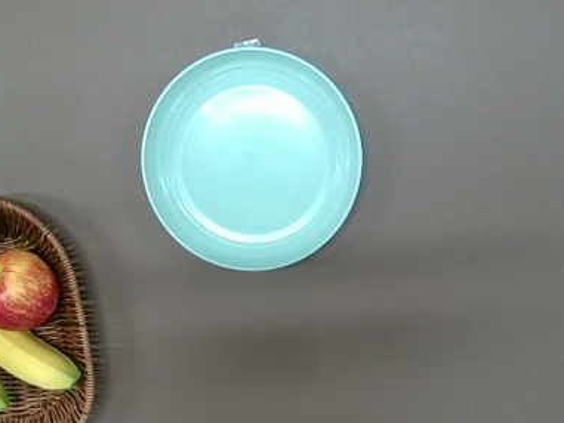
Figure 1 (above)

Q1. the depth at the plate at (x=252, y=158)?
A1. 0.530 metres

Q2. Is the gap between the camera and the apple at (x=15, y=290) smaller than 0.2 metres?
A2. No

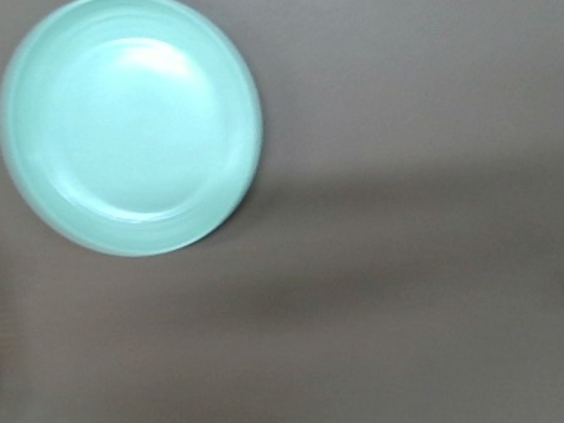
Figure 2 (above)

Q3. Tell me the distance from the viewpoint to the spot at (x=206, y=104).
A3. 0.447 metres

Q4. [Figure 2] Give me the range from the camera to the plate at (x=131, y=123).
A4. 0.451 metres

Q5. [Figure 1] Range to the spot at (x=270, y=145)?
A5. 0.528 metres

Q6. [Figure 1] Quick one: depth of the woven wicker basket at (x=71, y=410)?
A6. 0.553 metres

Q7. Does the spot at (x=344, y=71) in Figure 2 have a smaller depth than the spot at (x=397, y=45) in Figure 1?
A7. Yes

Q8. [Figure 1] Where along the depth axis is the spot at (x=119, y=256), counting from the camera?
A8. 0.554 metres

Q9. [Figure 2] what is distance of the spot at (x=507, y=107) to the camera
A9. 0.451 metres

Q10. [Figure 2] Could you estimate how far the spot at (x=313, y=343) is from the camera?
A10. 0.495 metres

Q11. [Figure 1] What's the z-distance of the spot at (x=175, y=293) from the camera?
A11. 0.556 metres

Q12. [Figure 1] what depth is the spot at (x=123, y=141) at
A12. 0.541 metres

